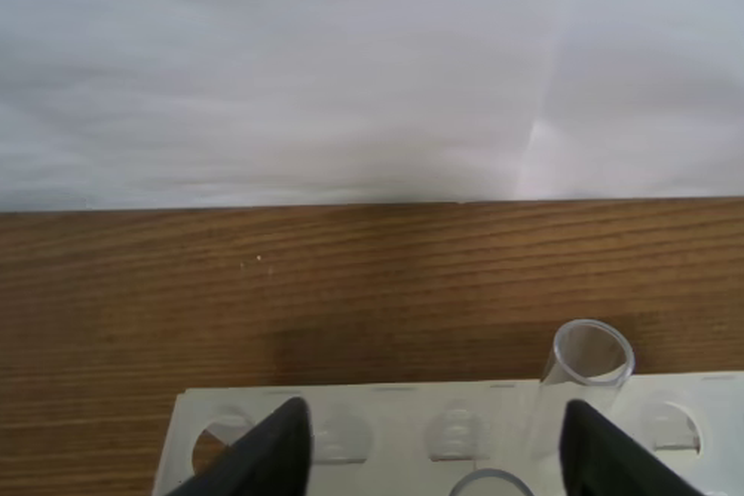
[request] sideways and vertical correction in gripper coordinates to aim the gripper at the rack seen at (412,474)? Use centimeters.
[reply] Left: 0.6 centimeters; down: 3.0 centimeters.
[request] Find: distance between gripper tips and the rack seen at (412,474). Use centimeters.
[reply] About 3.3 centimeters.
